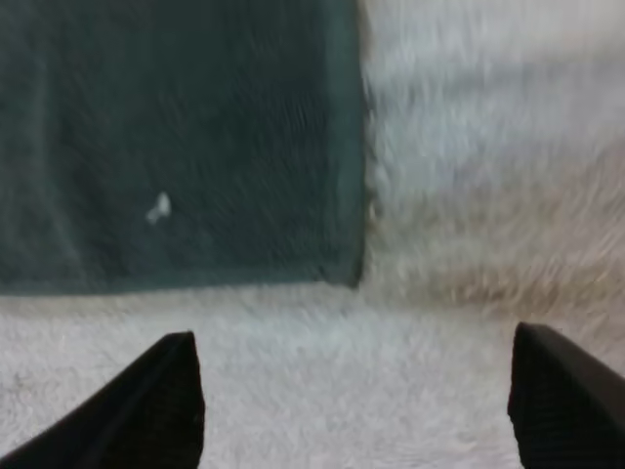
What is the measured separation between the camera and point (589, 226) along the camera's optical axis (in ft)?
0.61

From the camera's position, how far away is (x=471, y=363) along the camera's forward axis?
0.678ft

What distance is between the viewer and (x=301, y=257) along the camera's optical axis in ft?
0.76

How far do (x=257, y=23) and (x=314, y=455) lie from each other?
0.17 metres

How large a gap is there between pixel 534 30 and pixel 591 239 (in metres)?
0.07

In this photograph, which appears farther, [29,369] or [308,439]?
[29,369]

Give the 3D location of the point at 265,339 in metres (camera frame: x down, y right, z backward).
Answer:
(0.039, -0.022, -0.242)

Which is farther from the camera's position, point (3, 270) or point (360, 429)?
point (3, 270)

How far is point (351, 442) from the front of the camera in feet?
0.75

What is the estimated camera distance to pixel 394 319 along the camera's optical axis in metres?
0.22

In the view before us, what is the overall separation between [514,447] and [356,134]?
12.1cm

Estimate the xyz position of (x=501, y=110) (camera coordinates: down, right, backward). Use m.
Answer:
(-0.043, 0.059, -0.196)

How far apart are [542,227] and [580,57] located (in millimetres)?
53

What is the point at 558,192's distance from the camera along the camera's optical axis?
0.19 metres

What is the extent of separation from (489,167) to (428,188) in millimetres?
22

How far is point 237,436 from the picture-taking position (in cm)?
25.3

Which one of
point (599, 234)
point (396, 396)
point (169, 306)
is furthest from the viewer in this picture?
point (169, 306)

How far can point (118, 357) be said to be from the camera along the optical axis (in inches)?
10.93

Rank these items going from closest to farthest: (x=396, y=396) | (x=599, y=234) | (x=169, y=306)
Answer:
(x=599, y=234) → (x=396, y=396) → (x=169, y=306)

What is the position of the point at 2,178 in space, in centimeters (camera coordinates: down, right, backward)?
(-3.2, -15.8, -29.8)

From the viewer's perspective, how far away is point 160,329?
10.44 inches

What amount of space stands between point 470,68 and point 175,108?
4.75 inches

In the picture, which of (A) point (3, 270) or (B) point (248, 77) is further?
(A) point (3, 270)
